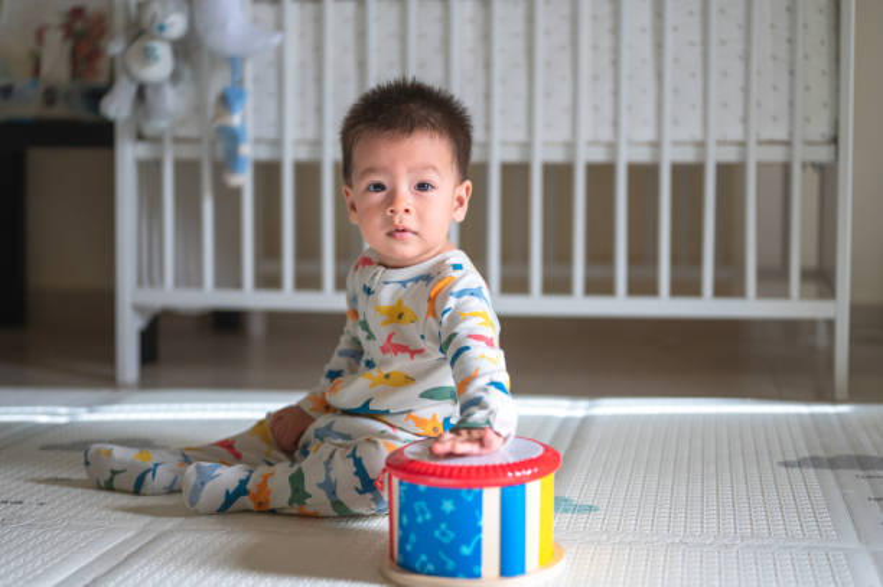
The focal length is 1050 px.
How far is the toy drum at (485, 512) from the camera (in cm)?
82.3
